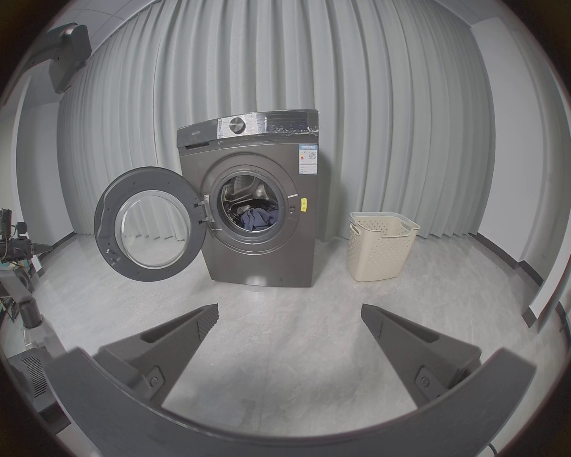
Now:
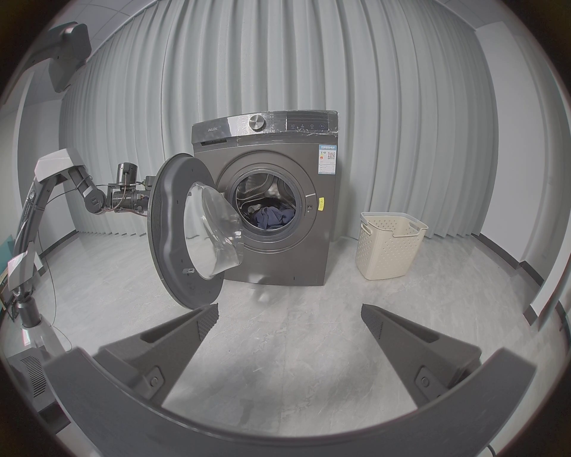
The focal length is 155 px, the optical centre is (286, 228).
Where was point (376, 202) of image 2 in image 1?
[368, 202]
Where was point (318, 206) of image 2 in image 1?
[301, 207]
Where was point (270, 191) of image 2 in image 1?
[258, 192]
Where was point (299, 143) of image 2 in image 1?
[279, 144]
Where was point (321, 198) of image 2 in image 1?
[304, 199]
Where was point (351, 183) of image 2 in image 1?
[342, 183]
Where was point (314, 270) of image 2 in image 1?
[301, 271]
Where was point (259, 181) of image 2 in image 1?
[247, 182]
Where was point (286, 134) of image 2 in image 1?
[265, 135]
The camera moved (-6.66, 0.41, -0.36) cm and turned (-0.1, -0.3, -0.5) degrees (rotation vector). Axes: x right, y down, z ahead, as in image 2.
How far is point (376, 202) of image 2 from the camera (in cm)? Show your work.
Match in image 1: (368, 202)
Lens distortion: too large to triangulate
Estimated depth ≈ 113.6 cm
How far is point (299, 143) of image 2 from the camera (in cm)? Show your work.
Match in image 1: (279, 144)
Lens distortion: too large to triangulate
Estimated depth ≈ 52.1 cm
